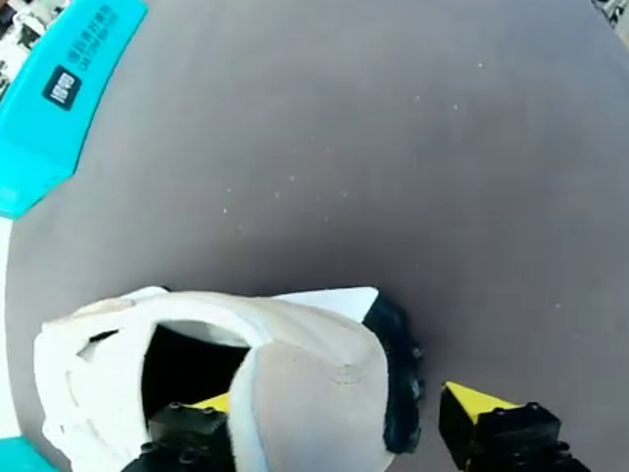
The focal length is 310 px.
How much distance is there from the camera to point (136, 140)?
10.55 inches

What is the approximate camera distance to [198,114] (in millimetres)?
244

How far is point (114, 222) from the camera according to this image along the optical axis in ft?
0.81

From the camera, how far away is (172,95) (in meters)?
0.27

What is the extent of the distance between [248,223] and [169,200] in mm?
82

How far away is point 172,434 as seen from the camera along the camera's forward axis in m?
0.06

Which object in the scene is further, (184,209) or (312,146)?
(184,209)

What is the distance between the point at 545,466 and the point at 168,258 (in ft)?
0.79

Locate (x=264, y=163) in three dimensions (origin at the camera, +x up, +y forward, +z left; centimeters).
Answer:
(5.0, 20.7, 3.5)

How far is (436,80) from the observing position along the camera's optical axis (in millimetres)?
186

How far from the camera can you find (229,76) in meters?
0.25

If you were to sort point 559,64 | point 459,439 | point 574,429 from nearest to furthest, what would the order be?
1. point 459,439
2. point 574,429
3. point 559,64

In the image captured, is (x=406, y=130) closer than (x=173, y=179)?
Yes

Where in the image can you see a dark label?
(64,89)

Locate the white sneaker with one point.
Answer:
(306, 350)

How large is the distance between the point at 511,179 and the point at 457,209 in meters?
0.04

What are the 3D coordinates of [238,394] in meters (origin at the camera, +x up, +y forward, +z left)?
(-0.035, 0.062, 0.018)

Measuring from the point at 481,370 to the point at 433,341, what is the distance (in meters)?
0.03

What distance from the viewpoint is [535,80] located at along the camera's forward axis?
0.538ft
